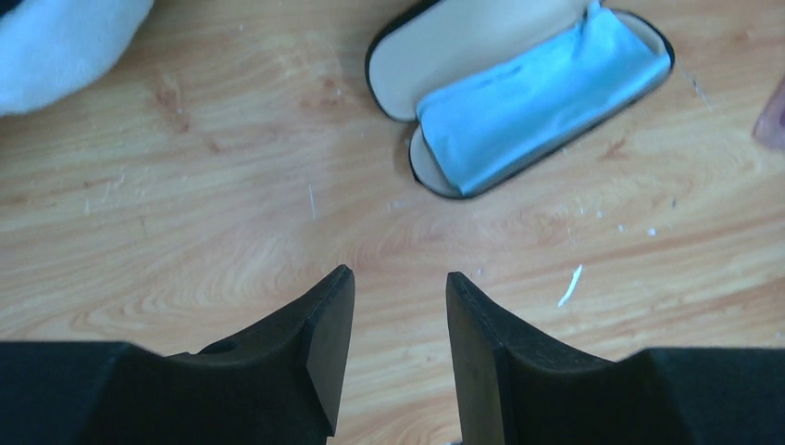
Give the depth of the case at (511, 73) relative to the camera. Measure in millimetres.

around 236 millimetres

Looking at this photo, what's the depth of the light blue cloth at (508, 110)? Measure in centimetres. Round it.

around 24 centimetres

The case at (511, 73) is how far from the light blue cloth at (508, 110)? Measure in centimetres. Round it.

around 2 centimetres

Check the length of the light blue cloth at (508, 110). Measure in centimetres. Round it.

around 14 centimetres

